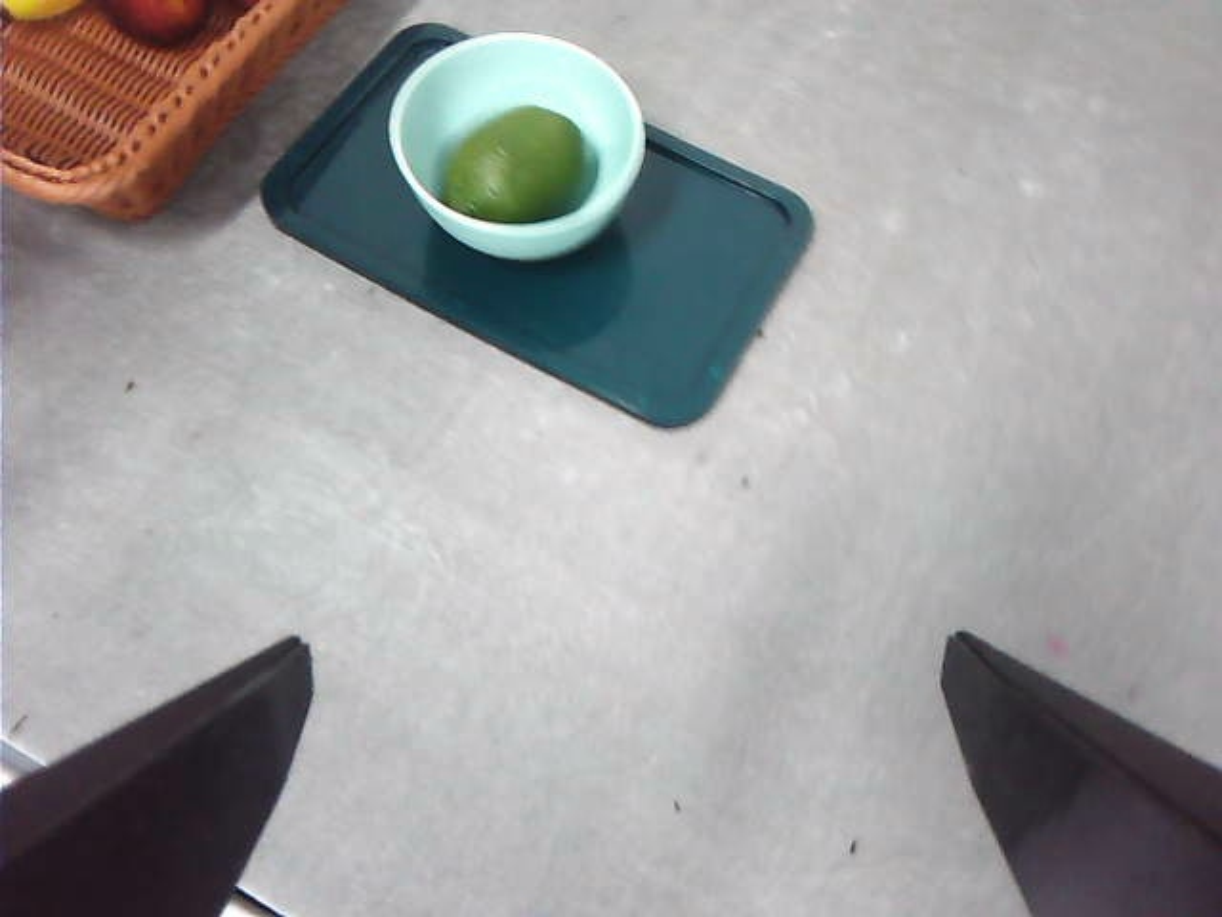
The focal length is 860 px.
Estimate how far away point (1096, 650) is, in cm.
40.1
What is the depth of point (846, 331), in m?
0.458
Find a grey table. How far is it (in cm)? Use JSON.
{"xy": [575, 633], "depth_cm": 38.7}
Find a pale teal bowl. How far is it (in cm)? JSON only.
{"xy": [611, 134], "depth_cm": 43.8}
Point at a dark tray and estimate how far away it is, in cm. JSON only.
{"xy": [707, 287], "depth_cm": 45.8}
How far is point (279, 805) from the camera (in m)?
0.352
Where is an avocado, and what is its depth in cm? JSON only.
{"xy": [518, 161], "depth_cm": 41.0}
